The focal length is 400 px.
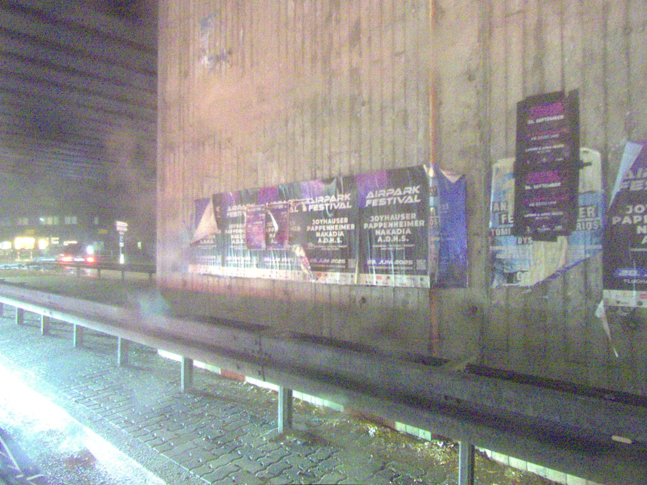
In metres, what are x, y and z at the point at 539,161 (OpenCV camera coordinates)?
(1.24, -0.45, 2.33)

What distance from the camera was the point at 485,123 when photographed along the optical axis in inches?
101

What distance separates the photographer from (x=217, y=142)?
13.8 ft

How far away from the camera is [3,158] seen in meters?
16.0

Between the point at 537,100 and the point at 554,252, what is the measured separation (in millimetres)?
875

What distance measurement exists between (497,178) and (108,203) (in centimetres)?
3500

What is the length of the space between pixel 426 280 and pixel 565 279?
32.3 inches

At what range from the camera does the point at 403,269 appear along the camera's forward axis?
2.86 metres

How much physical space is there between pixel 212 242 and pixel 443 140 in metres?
2.59

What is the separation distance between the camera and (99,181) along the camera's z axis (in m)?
21.1

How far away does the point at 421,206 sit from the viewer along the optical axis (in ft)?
9.17

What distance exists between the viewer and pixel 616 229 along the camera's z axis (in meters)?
2.09

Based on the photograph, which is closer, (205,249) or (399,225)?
(399,225)

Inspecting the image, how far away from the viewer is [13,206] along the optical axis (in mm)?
59466

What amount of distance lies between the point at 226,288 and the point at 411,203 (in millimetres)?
2160

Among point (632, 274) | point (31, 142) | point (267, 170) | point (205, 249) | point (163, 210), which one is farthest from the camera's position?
point (31, 142)

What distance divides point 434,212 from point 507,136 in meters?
0.64

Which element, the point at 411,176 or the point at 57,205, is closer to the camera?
the point at 411,176

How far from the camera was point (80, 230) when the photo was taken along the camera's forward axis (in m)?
56.1

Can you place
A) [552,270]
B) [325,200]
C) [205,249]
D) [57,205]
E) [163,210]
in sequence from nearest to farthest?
[552,270]
[325,200]
[205,249]
[163,210]
[57,205]

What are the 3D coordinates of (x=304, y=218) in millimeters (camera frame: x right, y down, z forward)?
(-164, -203, 3471)

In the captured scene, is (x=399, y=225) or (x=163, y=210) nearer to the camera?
(x=399, y=225)

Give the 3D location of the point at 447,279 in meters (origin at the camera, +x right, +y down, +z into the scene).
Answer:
(0.82, 0.24, 2.68)
